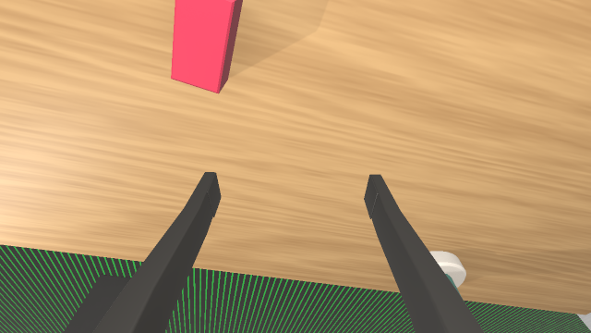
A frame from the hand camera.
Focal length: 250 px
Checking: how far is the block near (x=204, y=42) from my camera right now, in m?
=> around 0.157 m
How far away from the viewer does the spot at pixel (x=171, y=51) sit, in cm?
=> around 19.2 cm
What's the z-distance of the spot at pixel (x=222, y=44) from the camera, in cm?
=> around 15.8 cm
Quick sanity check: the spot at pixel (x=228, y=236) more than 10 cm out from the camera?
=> yes
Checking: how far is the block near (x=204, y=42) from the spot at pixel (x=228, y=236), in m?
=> around 0.237 m
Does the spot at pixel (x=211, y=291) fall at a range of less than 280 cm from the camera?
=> yes
